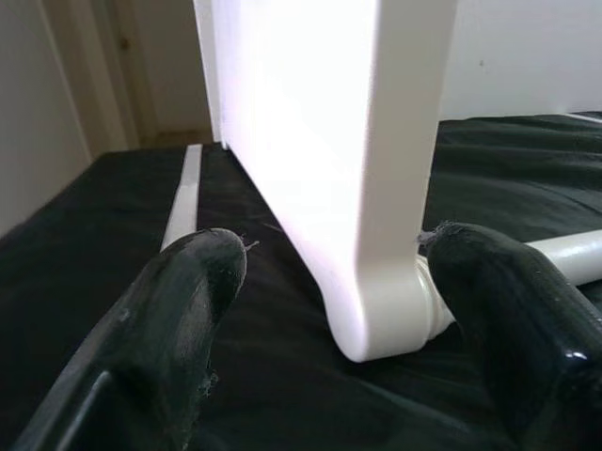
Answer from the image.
How far away does the surface at (451, 281) sit from the point where this was shot? Tell me briefly.
The depth is 88 millimeters.
What's the depth to the surface at (495, 246)? Tell me briefly.
I'd estimate 76 millimeters.
How far away does the surface at (450, 228) sit from the point where this was shot? Tell me briefly.
Roughly 93 millimeters from the viewpoint.
